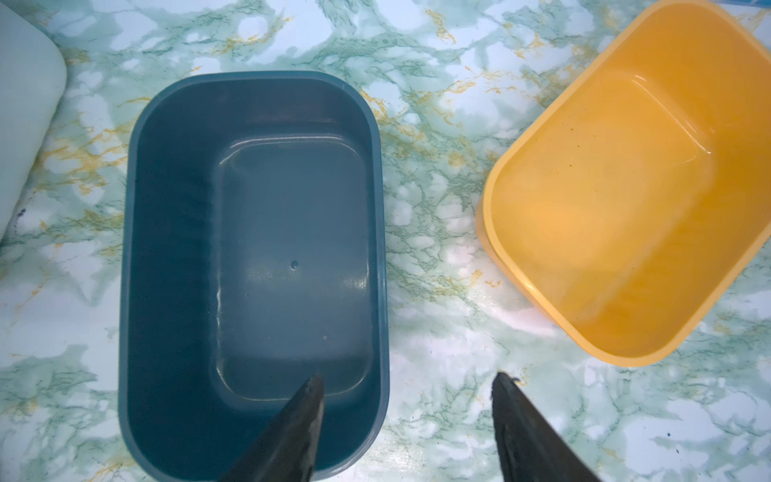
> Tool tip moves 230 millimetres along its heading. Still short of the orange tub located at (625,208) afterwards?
No.
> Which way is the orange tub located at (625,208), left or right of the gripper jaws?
Right.
